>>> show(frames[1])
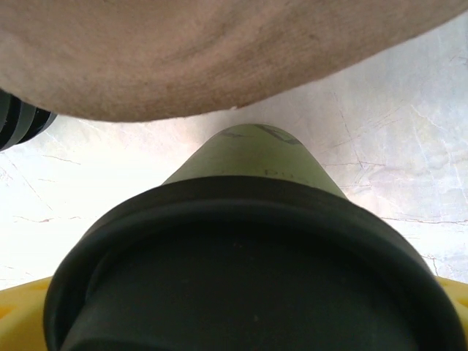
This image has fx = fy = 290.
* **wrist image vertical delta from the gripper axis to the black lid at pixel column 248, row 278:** 4 centimetres up.
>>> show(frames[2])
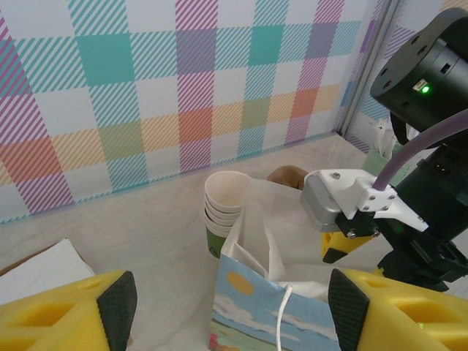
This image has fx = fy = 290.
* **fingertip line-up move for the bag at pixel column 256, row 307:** 3 centimetres right / 18 centimetres down.
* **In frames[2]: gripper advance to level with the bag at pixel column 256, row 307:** 14 centimetres.
